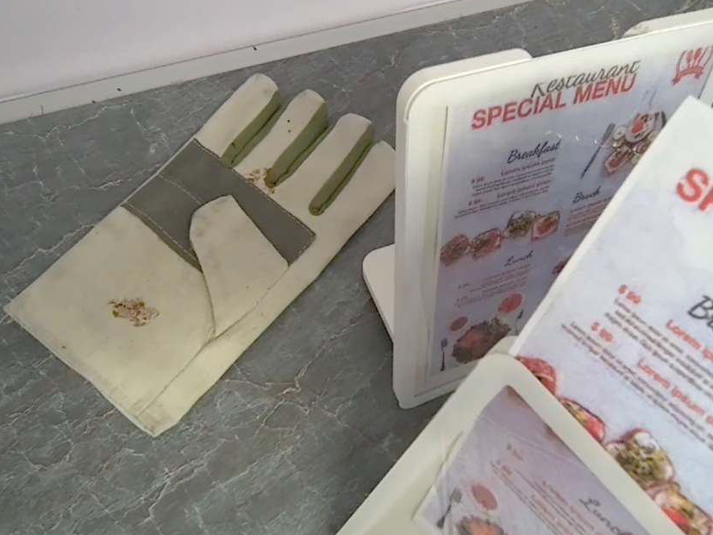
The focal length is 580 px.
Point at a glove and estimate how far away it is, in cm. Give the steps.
Position in the image: (165, 292)
Edge pixels: (82, 374), (328, 121)
Size in pixels = √((328 - 82)² + (374 - 121)²) = 353 px
True size ≈ 24.2 cm
Depth = focal length · true size / size in pixels = 580 · 24.2 / 353 = 39.8 cm
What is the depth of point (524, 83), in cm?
23.6
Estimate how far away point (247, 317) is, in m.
0.388
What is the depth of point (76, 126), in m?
0.434
